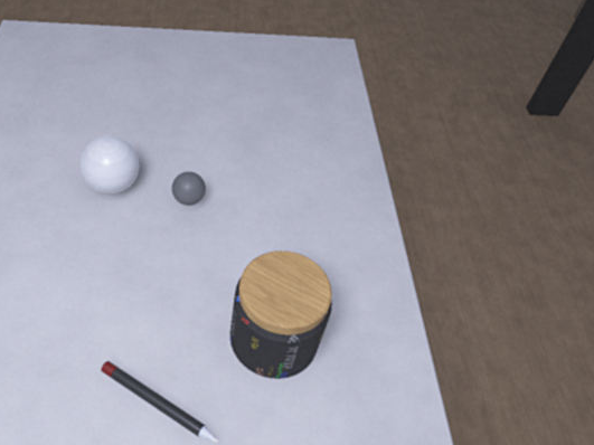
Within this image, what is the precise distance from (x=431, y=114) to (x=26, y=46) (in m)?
1.81

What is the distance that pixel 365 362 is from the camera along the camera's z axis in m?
0.58

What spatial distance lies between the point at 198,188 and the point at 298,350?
236mm

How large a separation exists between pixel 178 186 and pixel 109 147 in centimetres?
8.9

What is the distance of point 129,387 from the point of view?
0.52m

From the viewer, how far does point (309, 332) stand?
0.50 meters

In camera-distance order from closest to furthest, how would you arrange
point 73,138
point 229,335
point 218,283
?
point 229,335 < point 218,283 < point 73,138

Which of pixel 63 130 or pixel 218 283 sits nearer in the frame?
pixel 218 283

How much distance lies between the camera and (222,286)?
0.61 metres

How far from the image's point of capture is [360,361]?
583mm

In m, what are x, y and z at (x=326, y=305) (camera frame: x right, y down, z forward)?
(0.024, 0.071, 0.503)

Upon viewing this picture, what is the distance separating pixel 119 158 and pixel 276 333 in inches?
11.02

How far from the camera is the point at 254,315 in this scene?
49.0cm

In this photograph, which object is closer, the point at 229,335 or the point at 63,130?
the point at 229,335

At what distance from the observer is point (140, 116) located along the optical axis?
76.8cm

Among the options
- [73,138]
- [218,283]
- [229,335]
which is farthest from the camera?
[73,138]

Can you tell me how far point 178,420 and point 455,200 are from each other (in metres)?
1.73

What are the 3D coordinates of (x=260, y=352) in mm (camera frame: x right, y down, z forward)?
(-33, 116, 518)

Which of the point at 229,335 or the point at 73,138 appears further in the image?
the point at 73,138

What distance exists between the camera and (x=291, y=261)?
528 millimetres

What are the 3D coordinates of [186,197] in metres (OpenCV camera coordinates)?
(-0.126, -0.029, 0.654)

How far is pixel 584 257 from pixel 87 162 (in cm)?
179.9

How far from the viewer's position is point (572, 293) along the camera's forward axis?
1894 millimetres
